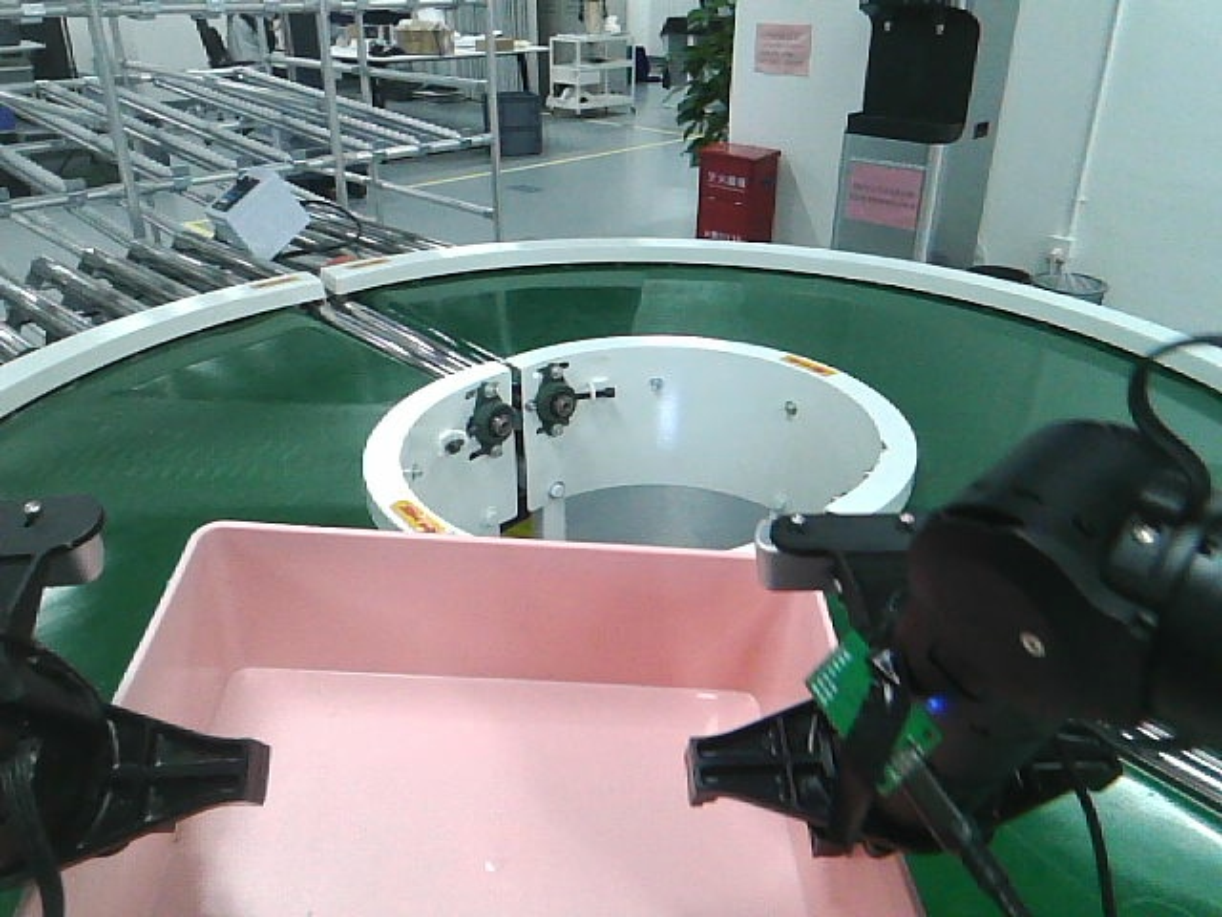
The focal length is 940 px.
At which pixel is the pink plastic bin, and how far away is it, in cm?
(455, 719), 51.4 cm
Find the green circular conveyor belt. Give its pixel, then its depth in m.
(275, 423), 1.194 m
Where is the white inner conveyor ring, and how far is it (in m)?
(667, 438), 1.408 m
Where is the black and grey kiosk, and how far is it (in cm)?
(905, 188), 332.0 cm
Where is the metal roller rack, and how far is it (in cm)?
(121, 125), 207.8 cm
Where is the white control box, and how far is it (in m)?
(252, 207), 1.995 m
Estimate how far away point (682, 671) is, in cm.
54.5
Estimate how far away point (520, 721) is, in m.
0.52
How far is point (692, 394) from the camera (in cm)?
136.0
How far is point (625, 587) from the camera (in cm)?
51.0
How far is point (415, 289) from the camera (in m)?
1.76
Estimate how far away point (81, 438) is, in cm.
116.5
